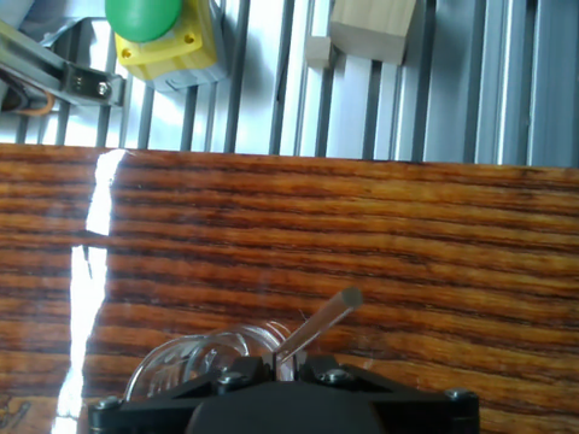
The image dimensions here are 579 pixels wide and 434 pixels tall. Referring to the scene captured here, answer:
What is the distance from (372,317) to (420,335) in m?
0.039

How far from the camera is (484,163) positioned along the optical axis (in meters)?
0.433

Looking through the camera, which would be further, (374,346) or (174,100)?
(174,100)

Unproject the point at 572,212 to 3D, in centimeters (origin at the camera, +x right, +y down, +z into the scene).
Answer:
(21.5, -0.3, 41.5)

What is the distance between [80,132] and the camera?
49.7cm

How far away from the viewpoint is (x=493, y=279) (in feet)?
1.377

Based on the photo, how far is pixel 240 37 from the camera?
18.90 inches

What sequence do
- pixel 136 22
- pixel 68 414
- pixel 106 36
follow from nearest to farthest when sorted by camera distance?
pixel 136 22, pixel 68 414, pixel 106 36

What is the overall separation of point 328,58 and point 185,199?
0.556ft

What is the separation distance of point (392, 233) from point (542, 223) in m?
0.113

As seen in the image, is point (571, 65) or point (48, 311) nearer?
point (571, 65)

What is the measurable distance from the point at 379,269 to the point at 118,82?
0.282 m

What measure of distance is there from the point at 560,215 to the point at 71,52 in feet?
1.456

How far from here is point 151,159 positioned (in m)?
0.480

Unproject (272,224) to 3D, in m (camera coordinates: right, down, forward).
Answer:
(-0.015, 0.007, 0.455)

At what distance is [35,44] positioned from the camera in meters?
0.425

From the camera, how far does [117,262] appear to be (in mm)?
476

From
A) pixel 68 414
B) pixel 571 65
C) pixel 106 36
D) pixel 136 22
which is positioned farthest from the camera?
pixel 106 36

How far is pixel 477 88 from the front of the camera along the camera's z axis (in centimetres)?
44.0

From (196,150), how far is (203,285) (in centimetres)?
11.7

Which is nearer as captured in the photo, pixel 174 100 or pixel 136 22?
pixel 136 22

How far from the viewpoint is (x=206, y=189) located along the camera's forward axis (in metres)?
0.469

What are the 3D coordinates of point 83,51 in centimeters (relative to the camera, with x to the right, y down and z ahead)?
(-18.9, -15.3, 50.4)
